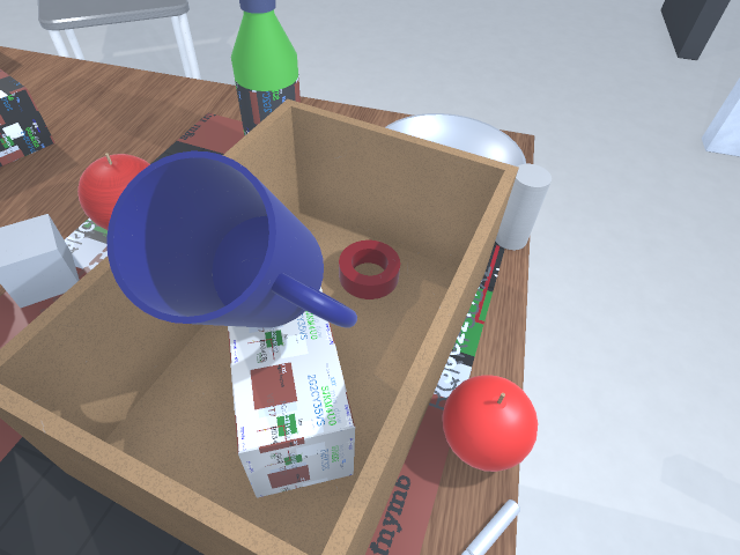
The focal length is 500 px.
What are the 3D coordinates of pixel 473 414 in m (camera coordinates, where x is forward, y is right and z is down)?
(0.310, 0.065, 0.086)

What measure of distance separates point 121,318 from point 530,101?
2.199 metres

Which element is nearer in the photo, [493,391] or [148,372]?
[493,391]

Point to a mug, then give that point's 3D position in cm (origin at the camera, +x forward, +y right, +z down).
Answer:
(215, 248), at (31.7, -9.9, -1.9)

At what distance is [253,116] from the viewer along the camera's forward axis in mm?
469

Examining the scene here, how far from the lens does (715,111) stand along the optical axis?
2178mm

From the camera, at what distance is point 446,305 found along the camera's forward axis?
0.281m

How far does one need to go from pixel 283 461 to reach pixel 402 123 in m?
0.406

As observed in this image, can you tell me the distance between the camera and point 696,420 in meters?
1.211

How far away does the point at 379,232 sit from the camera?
0.471m

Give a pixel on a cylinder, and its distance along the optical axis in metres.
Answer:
(523, 206), 0.440 metres

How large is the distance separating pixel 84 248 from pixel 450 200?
1.107 ft

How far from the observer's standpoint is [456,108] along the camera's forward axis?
211.2cm

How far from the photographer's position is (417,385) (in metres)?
0.248

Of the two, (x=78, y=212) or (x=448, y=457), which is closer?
(x=448, y=457)

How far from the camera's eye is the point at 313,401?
0.931 ft

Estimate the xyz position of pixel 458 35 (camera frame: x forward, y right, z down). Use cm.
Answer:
(258.2, 46.1, -126.1)

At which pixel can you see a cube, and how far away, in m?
[35, 261], 0.393 m

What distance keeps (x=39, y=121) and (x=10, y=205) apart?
107 millimetres

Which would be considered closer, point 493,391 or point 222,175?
point 222,175
